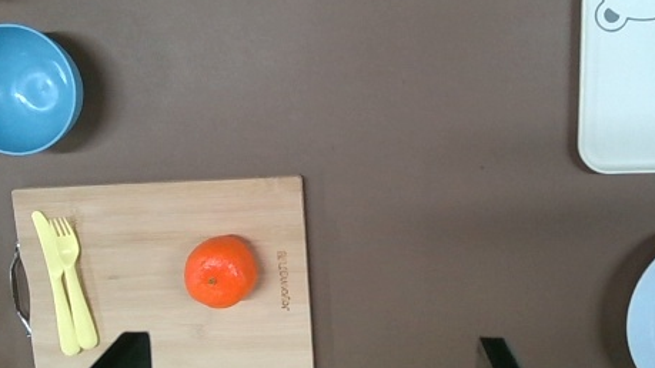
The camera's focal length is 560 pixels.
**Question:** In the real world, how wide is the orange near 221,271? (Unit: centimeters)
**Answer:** 7.7 centimeters

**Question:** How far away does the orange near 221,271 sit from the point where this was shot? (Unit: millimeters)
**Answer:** 569 millimeters

